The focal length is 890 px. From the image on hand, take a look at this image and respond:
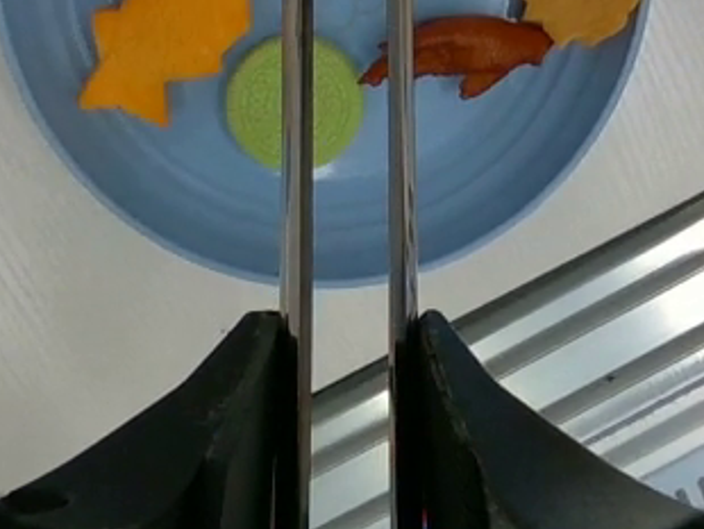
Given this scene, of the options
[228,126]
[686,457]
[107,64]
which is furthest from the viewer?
[686,457]

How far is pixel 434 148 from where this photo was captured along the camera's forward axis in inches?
11.92

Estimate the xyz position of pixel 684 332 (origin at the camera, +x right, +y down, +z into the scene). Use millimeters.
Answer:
(129, 26, 346)

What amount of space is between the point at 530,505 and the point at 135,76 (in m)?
0.226

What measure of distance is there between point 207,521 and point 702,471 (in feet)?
1.105

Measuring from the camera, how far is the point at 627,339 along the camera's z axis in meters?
0.344

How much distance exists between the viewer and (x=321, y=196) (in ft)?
0.995

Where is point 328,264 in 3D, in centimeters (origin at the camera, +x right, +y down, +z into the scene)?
(-0.8, 0.0, 29.8)

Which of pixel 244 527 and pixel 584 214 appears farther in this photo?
pixel 584 214

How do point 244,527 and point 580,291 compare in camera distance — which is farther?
point 580,291

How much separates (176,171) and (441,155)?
9.0 cm

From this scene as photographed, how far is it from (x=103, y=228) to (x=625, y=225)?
0.188 meters

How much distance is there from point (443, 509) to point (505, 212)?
0.203 meters

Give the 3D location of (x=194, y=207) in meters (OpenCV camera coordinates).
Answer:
(-0.052, -0.019, 0.292)

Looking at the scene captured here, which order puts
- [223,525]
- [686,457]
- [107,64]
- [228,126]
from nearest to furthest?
[223,525] < [107,64] < [228,126] < [686,457]

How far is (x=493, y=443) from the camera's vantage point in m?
0.092

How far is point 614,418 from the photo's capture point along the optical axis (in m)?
0.354

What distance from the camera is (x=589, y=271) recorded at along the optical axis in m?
0.333

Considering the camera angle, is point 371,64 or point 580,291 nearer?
point 371,64

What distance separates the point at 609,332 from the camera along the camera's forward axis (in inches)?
13.45

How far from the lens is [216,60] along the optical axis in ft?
0.897

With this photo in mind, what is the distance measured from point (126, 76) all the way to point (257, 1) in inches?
1.90

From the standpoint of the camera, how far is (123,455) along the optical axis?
0.089 metres
